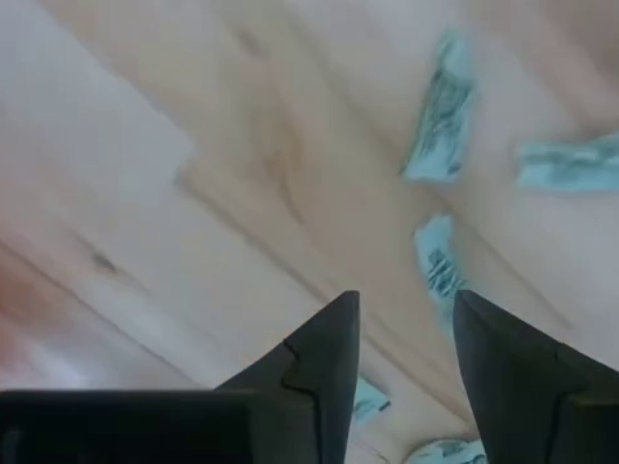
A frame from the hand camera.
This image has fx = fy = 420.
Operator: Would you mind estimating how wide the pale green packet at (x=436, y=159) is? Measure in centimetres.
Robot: 1.8 centimetres
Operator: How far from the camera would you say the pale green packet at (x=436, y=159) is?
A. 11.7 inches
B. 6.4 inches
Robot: B.
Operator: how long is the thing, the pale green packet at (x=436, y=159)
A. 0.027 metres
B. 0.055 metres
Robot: B.
